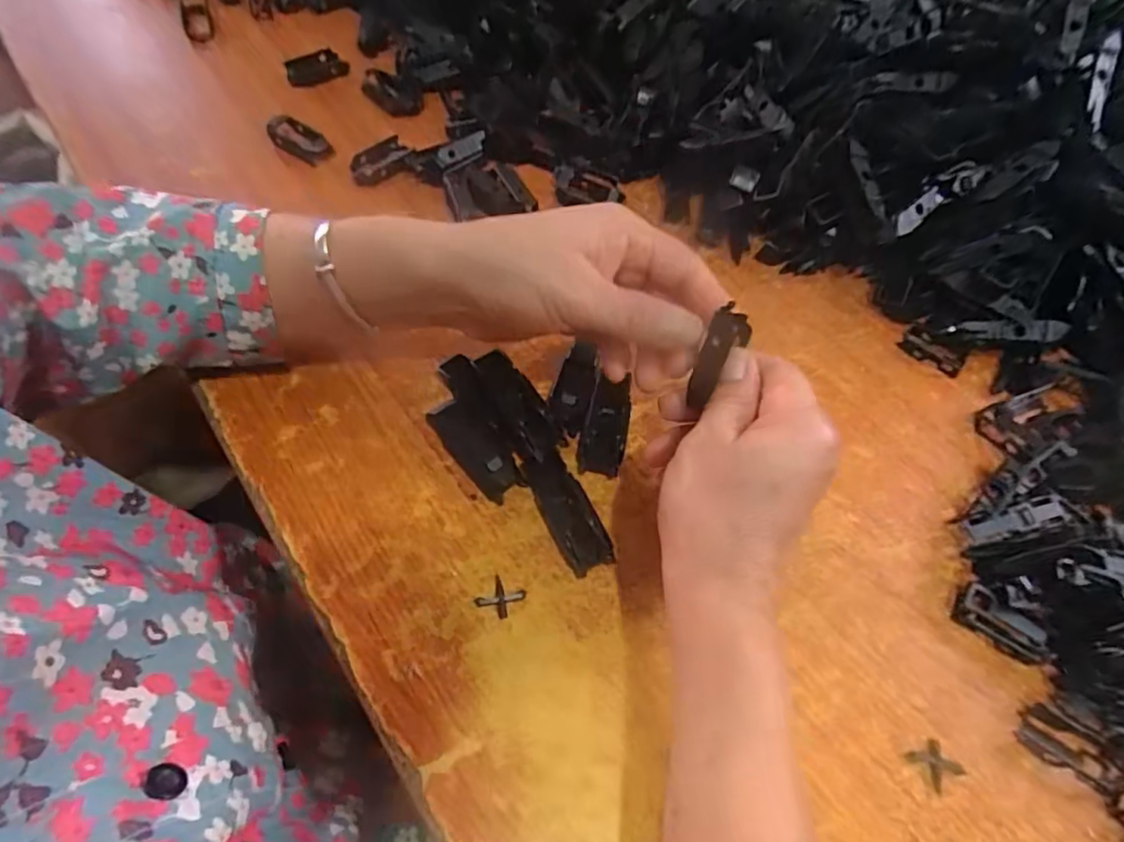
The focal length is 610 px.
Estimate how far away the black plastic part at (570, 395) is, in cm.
34.9
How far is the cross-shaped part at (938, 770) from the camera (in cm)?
27.0
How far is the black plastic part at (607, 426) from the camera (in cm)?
34.1
